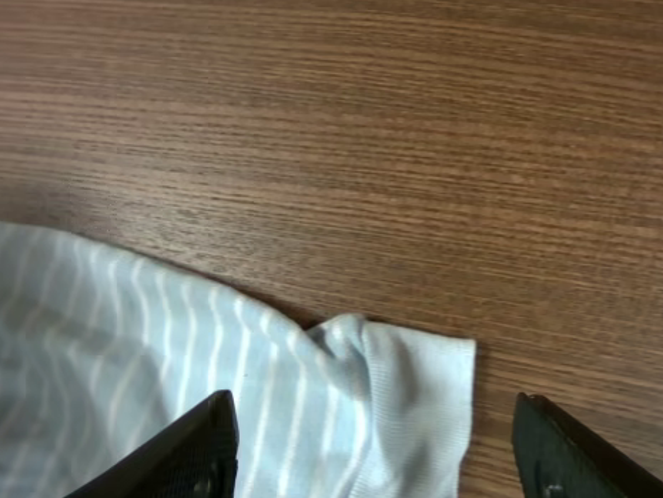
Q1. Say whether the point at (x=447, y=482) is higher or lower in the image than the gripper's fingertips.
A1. lower

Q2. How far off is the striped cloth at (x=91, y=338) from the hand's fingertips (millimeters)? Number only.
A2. 125

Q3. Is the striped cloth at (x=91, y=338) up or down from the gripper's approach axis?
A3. down

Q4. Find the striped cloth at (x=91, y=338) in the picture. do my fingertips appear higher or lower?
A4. lower

